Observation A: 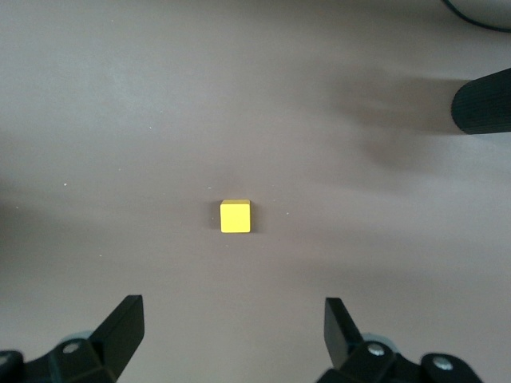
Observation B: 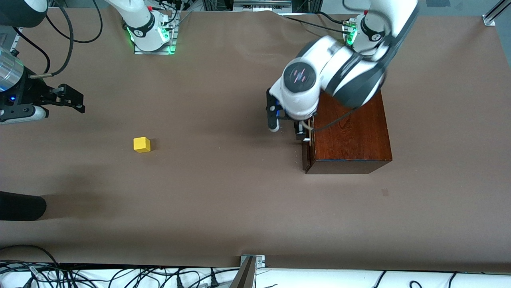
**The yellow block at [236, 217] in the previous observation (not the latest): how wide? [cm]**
5.2 cm.

